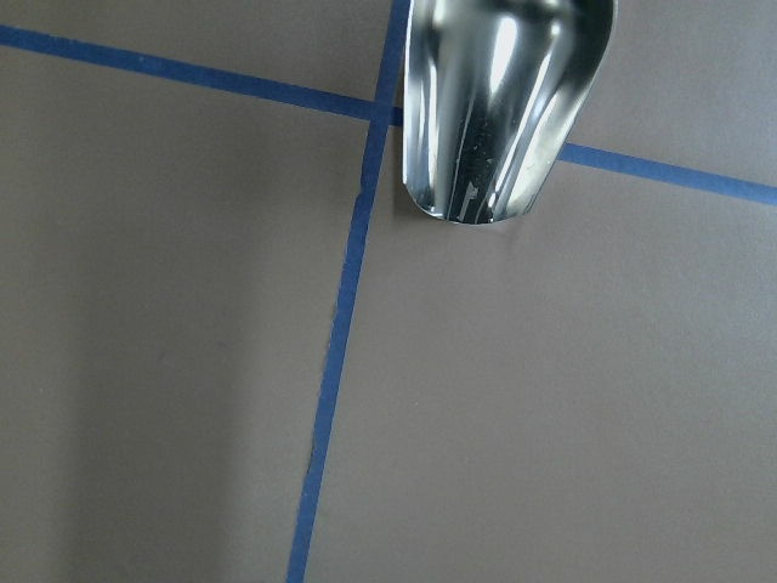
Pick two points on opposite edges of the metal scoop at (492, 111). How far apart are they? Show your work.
True size ≈ 8.7 cm
Endpoints: (404, 111), (577, 111)
Apparent size = 577 - 404 = 173 px
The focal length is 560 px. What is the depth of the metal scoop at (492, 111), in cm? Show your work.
Distance = focal length × true size / apparent size = 560 × 8.7 / 173 = 28.2 cm
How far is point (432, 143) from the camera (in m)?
0.290
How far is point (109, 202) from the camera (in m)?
0.295
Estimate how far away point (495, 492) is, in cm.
32.8
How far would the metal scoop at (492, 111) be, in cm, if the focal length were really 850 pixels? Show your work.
Distance = focal length × true size / apparent size = 850 × 8.7 / 173 = 42.7 cm
